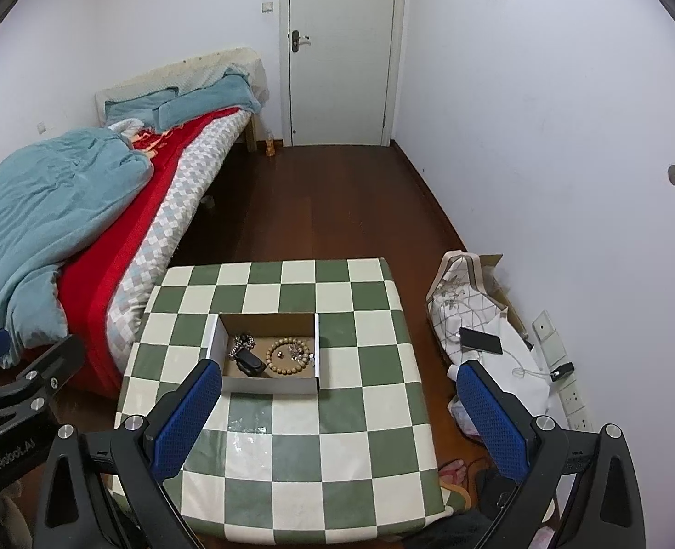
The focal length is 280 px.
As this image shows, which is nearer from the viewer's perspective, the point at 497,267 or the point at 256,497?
the point at 256,497

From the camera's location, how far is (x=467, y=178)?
118.2 cm

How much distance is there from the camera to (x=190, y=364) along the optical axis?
1.477 feet

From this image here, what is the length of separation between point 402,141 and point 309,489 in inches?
88.86

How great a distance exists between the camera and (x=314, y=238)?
1.385 m

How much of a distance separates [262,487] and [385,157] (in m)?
2.246

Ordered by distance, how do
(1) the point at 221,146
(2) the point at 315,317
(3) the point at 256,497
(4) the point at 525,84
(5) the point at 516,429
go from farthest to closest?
(1) the point at 221,146 → (4) the point at 525,84 → (2) the point at 315,317 → (3) the point at 256,497 → (5) the point at 516,429

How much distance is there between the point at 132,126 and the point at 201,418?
2151mm

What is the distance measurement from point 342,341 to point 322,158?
6.118 ft

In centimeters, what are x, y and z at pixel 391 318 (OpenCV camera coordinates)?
(10.5, 8.6, 54.4)

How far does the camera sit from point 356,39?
1574 mm

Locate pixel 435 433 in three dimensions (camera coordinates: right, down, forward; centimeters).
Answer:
(31.0, 50.2, 75.6)

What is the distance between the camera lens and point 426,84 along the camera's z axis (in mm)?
1425

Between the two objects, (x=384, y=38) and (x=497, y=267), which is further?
(x=384, y=38)

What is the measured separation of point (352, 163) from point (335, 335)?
69.46 inches

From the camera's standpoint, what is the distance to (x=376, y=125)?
214.3 centimetres

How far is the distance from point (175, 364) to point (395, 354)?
410 millimetres

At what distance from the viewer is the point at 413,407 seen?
0.418 metres

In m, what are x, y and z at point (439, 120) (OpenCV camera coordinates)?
(0.576, -0.882, 1.370)

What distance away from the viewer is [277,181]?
5.863 ft

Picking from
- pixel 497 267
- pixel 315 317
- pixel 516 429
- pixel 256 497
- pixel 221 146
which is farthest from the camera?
pixel 221 146

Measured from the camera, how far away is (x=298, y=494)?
0.316m

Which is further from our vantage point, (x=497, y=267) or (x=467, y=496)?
(x=497, y=267)
